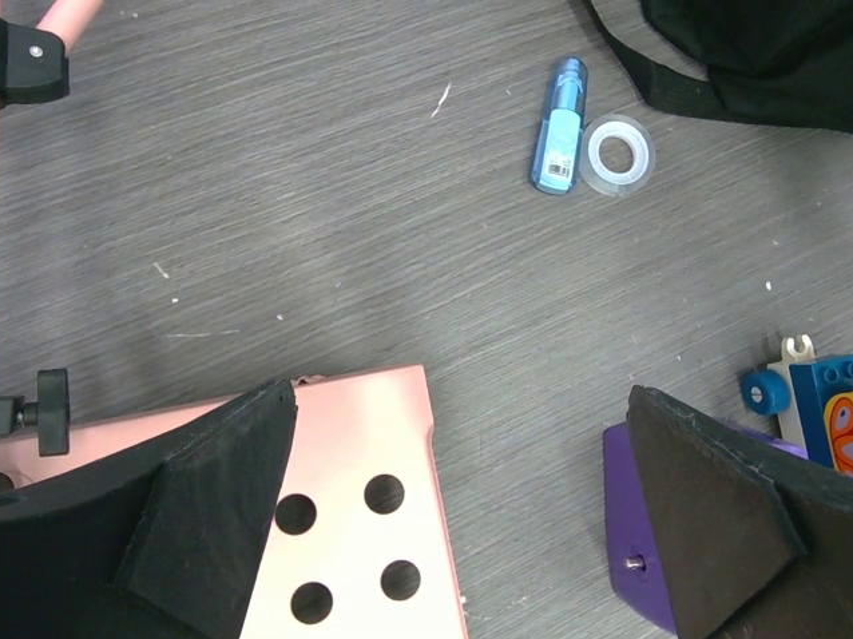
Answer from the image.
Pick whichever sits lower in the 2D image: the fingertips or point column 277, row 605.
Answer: Point column 277, row 605 is lower in the 2D image.
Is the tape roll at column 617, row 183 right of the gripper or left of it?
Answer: Right, no doubt.
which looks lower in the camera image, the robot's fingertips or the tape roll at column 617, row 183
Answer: In the camera image, the robot's fingertips appear lower than the tape roll at column 617, row 183.
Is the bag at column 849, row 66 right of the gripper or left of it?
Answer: Right, no doubt.
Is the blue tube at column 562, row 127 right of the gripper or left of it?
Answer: Right, no doubt.
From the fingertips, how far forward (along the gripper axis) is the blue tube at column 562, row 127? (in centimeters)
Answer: About 22.9 centimeters.
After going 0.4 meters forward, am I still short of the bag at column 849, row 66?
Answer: no
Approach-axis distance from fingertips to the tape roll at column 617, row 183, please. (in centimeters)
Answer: Close to 21.1 centimeters.
